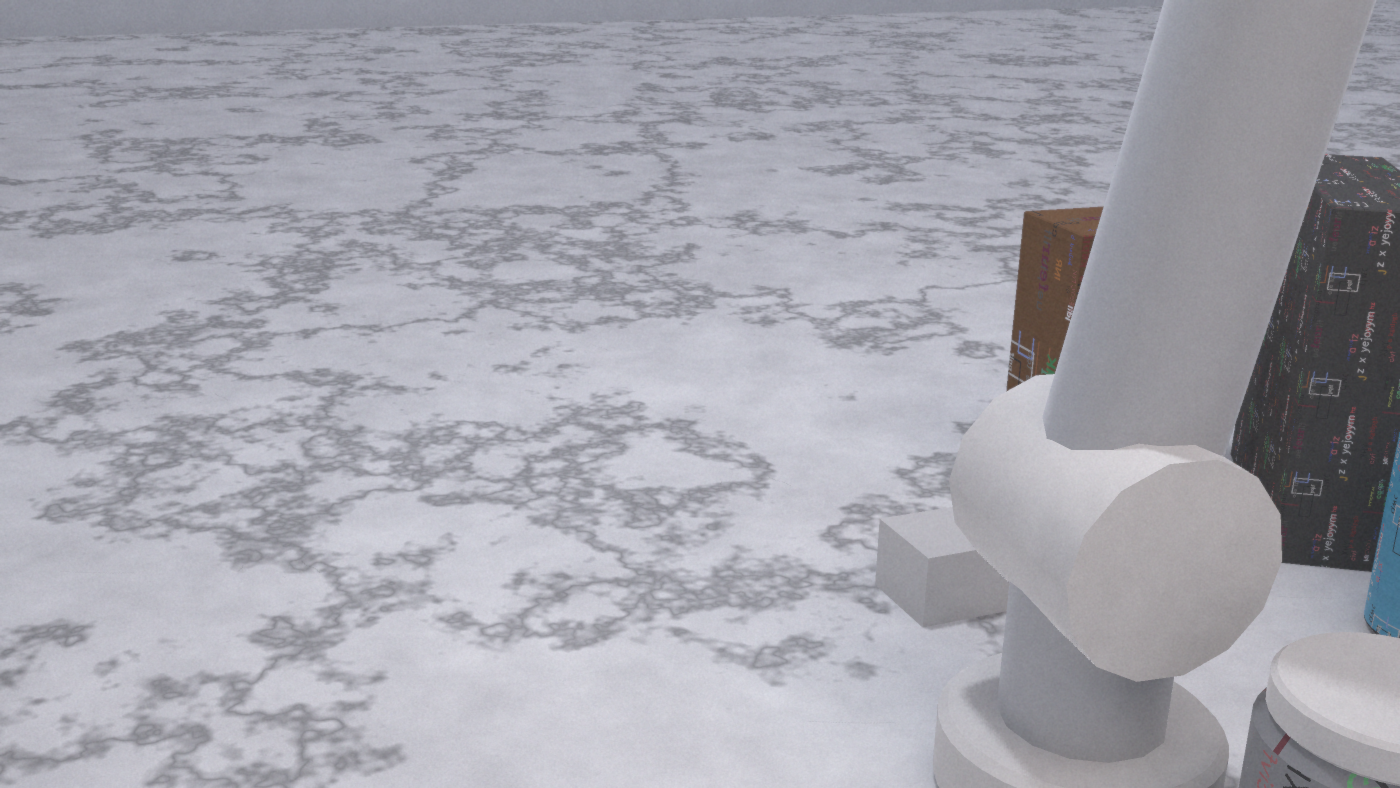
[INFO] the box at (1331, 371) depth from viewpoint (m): 0.782
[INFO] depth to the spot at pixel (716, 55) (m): 2.985
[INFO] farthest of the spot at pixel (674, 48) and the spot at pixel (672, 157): spot at pixel (674, 48)
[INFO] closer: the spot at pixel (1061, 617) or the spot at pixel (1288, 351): spot at pixel (1061, 617)
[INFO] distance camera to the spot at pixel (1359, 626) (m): 0.755
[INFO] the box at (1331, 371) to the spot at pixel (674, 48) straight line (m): 2.445
